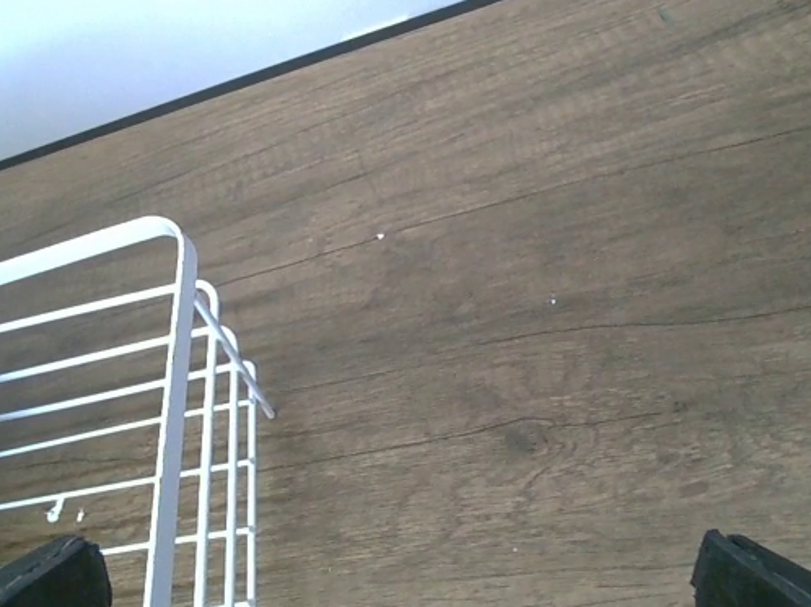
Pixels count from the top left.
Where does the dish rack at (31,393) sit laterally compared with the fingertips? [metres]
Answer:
Left by 0.218m
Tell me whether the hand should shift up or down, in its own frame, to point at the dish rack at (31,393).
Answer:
Down
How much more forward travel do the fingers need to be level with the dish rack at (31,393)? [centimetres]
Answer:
Approx. 25.4cm
